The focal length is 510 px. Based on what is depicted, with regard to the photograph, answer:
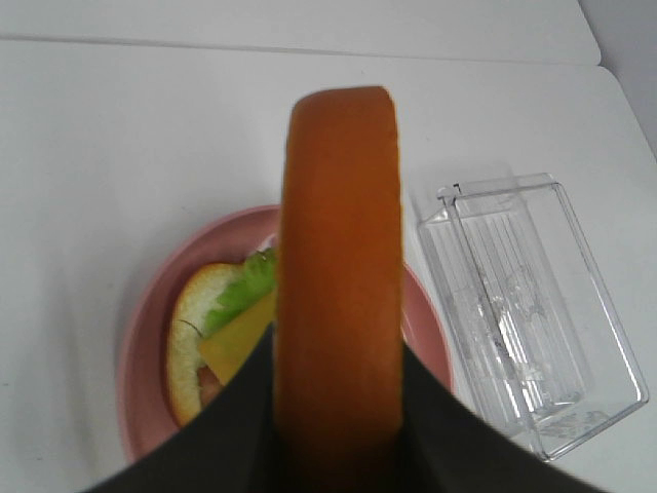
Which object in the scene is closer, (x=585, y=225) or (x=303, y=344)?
(x=303, y=344)

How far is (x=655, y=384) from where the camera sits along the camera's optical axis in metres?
0.493

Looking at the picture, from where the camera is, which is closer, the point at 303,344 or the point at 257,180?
the point at 303,344

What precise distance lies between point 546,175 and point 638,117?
0.306m

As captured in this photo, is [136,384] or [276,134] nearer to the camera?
[136,384]

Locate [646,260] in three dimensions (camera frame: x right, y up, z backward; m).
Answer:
(0.349, -0.040, -0.559)

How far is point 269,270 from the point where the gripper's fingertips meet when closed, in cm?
18.9

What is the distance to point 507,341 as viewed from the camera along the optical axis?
42.1 cm

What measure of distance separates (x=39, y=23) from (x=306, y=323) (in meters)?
0.351

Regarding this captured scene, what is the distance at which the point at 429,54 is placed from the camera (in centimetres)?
50.8

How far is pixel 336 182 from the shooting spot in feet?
0.266

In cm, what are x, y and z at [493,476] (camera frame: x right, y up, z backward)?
(2.0, -3.0, -6.2)

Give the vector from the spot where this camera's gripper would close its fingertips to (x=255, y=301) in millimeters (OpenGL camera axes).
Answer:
(-41, -13, -174)

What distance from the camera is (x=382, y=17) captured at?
0.495 meters

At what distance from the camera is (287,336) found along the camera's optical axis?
77 mm

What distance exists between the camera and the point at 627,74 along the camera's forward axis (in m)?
0.658

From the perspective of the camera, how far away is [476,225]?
45.1 cm

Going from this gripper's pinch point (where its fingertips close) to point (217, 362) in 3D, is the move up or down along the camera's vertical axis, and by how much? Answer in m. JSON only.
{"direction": "down", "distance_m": 0.041}

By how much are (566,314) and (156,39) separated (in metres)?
0.414

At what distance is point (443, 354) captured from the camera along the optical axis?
13.73 inches

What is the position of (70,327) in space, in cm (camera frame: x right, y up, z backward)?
(-13.8, -5.5, -27.5)

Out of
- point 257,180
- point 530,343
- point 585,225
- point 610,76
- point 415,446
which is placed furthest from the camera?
point 610,76

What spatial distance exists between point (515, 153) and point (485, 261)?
5.51 inches

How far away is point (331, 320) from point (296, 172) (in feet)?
0.083

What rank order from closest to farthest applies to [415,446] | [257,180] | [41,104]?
[415,446] → [41,104] → [257,180]

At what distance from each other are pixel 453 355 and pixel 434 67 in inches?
11.08

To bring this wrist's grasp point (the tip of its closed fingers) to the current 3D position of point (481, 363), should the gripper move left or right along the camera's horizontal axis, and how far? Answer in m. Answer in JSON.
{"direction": "right", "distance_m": 0.121}
